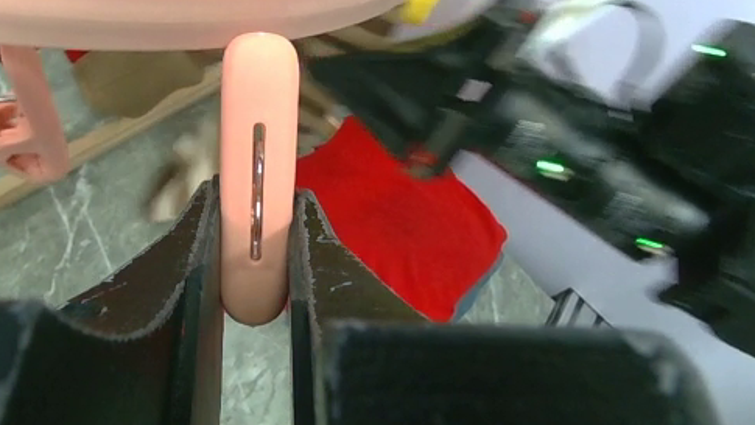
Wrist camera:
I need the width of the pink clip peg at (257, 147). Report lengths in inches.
0.6 inches
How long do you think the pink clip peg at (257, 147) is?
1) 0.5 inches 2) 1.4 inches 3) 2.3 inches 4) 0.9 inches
3
